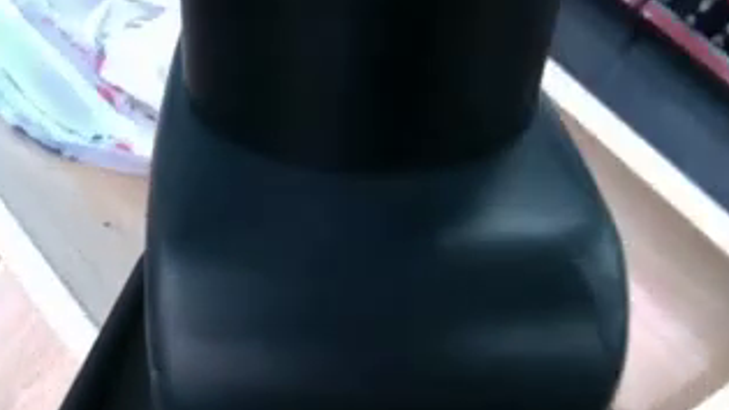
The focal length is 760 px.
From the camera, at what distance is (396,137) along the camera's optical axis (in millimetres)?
63

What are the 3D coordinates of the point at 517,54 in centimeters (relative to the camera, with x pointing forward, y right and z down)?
(6.4, 1.2, -1.2)

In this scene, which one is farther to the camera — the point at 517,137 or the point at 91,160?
the point at 91,160

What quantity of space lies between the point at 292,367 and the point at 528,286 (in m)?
0.02

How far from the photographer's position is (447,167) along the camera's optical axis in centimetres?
6.5

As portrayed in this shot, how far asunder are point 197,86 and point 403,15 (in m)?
0.02

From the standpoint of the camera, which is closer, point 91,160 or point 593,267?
point 593,267

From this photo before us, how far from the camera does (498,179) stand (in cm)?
6.5

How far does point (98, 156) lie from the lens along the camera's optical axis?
15.77 inches

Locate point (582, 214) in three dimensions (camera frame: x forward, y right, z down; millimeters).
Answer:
(64, 17, 1)

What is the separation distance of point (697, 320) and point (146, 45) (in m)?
0.48

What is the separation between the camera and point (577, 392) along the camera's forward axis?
6.0 cm

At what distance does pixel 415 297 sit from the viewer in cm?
5.9

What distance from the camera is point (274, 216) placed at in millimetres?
61

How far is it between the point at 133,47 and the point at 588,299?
50.1 cm

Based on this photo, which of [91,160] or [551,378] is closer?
[551,378]

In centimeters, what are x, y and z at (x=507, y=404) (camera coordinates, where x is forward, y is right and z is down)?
(6.0, 1.1, 1.5)

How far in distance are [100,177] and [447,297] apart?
1.241 ft

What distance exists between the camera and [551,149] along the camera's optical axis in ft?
0.23

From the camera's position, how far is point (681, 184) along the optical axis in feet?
1.70
